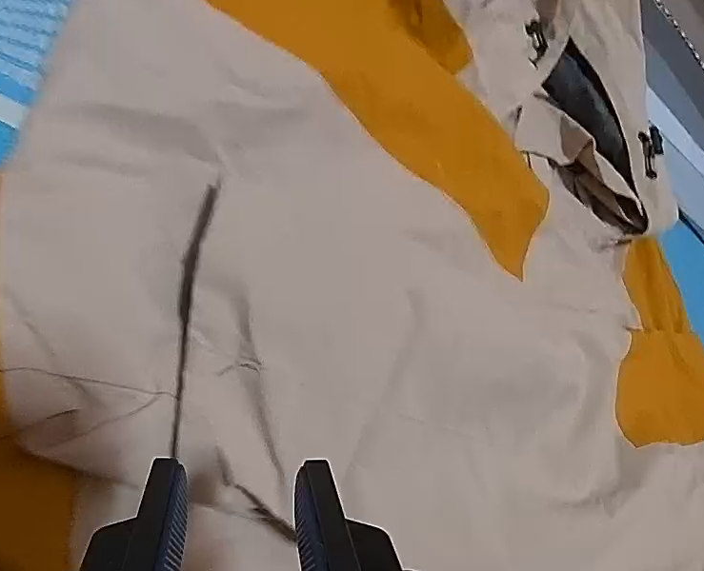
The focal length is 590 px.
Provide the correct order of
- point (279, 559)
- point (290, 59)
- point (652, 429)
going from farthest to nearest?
1. point (652, 429)
2. point (290, 59)
3. point (279, 559)

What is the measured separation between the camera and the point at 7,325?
0.482ft

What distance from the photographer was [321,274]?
231 mm

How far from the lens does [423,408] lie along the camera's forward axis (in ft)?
0.808

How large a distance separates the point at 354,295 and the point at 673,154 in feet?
1.908

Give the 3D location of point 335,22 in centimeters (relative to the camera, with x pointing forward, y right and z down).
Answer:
(27.5, -0.4, -13.2)

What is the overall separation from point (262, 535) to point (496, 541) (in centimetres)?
12.3

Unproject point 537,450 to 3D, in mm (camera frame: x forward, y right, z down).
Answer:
(292, 100, 84)

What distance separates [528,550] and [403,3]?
12.36 inches

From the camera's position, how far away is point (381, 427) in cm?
23.0

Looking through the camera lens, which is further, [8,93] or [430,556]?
[430,556]

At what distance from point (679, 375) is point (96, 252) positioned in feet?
1.541

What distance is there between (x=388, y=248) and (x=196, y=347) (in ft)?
0.339

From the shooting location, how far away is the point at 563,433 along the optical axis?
0.307m

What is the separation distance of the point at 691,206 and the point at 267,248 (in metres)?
0.612

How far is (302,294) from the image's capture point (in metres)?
0.223

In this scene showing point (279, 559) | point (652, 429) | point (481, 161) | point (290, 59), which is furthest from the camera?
point (652, 429)

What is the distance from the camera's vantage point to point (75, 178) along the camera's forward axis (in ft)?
0.553

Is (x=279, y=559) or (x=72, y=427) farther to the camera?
(x=279, y=559)

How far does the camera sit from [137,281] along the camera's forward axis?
0.581 ft

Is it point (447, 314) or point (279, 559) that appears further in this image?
point (447, 314)

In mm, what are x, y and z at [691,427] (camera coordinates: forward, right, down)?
(425, 290, 110)

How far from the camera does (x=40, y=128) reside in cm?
16.7
